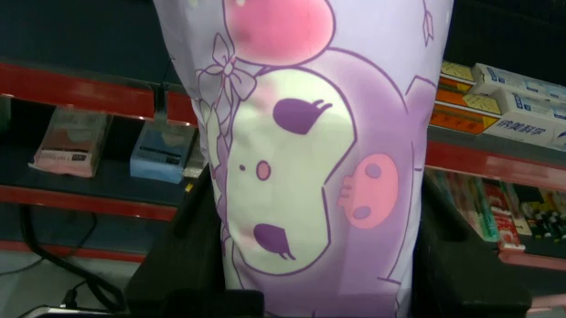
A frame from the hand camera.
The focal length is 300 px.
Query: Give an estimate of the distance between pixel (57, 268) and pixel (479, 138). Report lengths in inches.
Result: About 50.0 inches
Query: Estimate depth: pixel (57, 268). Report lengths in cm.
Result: About 101.3 centimetres
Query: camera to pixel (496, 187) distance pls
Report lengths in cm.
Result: About 89.6 centimetres
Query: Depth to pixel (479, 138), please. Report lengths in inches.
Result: About 15.9 inches
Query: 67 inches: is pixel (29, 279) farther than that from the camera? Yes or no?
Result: No
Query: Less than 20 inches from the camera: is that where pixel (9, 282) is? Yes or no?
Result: No
